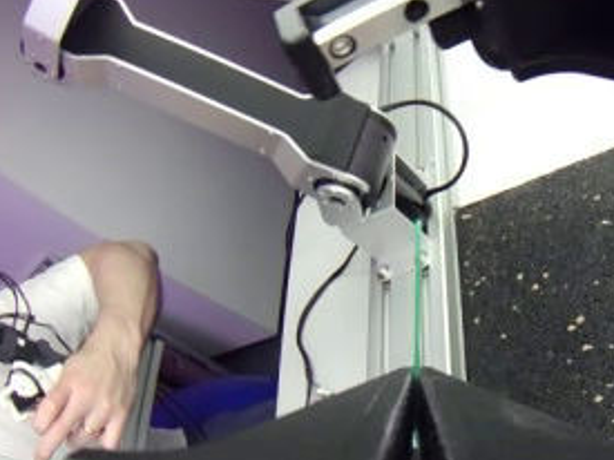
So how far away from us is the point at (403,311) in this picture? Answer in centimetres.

It's roughly 41.7 centimetres from the lens.

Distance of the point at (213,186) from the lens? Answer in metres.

1.652 metres.

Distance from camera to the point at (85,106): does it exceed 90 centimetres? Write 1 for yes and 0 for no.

1

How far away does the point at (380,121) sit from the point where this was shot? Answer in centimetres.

Around 39.5 centimetres.

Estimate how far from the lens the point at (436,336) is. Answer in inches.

Roughly 14.9 inches from the viewpoint.

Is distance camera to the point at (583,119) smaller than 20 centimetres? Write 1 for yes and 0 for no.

0

